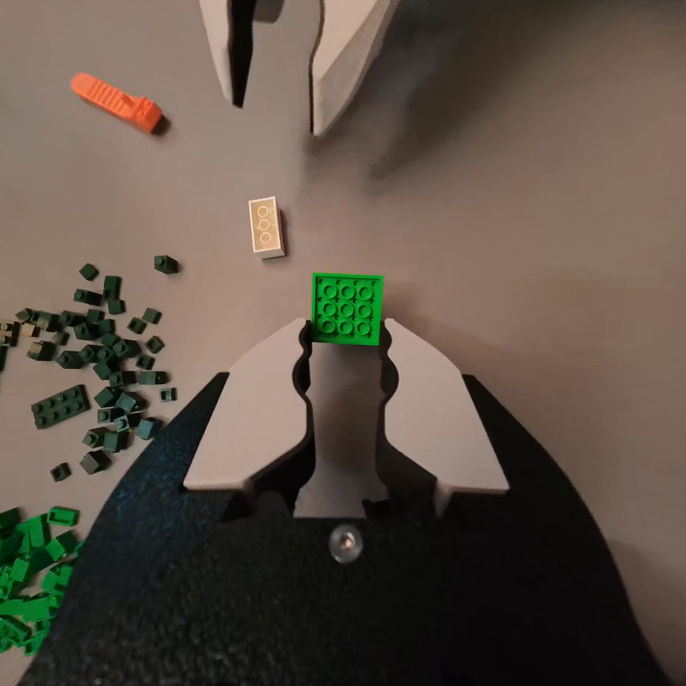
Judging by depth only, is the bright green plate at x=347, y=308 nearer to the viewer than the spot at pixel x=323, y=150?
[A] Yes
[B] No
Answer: [A]
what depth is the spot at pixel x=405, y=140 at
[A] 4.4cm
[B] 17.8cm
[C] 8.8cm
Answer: [B]
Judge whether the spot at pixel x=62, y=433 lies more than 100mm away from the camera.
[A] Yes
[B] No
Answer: [A]
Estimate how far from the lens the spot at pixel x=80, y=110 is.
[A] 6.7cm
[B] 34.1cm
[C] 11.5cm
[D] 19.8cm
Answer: [D]
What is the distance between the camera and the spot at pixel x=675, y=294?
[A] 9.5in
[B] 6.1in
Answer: [B]
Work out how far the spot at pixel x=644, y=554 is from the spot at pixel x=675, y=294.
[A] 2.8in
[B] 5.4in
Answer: [B]
